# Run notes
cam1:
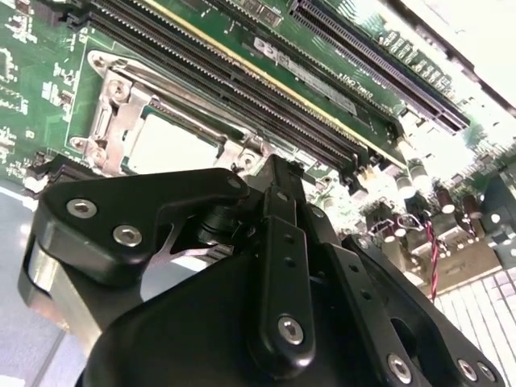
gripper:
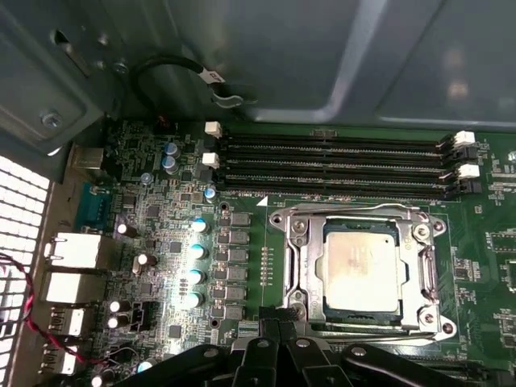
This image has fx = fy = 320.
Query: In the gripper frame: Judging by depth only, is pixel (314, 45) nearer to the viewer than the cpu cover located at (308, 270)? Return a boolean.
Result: True
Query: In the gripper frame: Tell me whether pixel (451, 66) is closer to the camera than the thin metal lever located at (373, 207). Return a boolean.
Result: True
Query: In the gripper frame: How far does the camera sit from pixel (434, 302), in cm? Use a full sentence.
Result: In camera coordinates, pixel (434, 302) has a depth of 17.0cm.
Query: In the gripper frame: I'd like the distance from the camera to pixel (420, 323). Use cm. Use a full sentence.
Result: Measured from the camera, pixel (420, 323) is 16.7cm away.
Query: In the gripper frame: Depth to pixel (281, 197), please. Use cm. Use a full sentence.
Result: Along the camera's viewing axis, pixel (281, 197) is 19.3cm out.
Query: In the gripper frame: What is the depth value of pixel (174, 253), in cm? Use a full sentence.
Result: Pixel (174, 253) sits 18.6cm from the camera.
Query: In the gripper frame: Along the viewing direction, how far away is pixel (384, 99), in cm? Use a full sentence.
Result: Measured from the camera, pixel (384, 99) is 17.8cm away.
